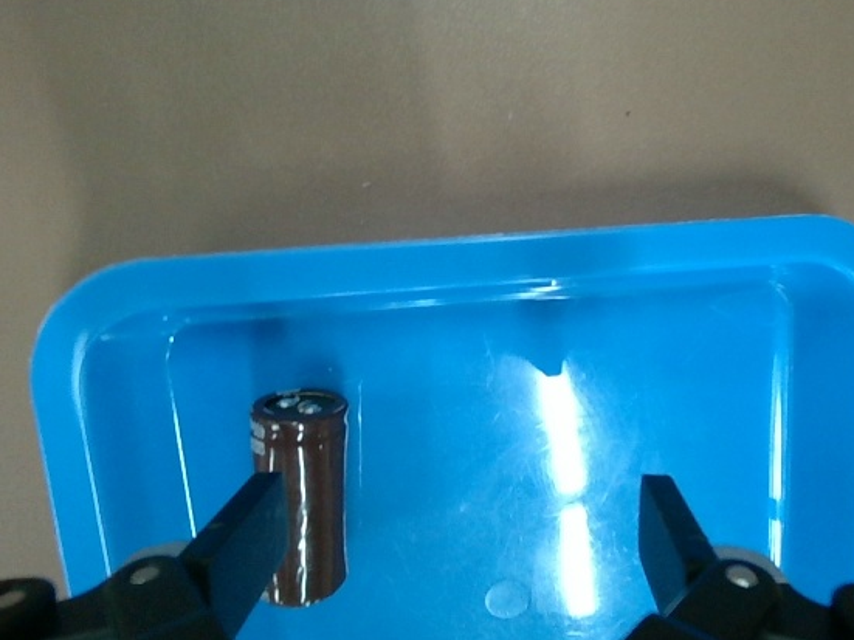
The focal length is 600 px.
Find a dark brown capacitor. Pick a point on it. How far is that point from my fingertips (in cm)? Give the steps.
Where the fingertips would meet: at (463, 508), depth ≈ 16.4 cm
Dark brown capacitor: at (298, 425), depth ≈ 17.7 cm
Ahead = object depth - fingertip depth = 17.7 - 16.4 = 1.3 cm
Right of the fingertips ≈ -5.0 cm
Down from the fingertips ≈ -1.9 cm
Straight-line distance = sqrt(ahead^2 + right^2 + down^2) = sqrt(1.3^2 + (-5.0)^2 + (-1.9)^2) = 5.5 cm
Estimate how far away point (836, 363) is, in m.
0.200
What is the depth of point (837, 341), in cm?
19.8
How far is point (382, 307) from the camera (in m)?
0.200
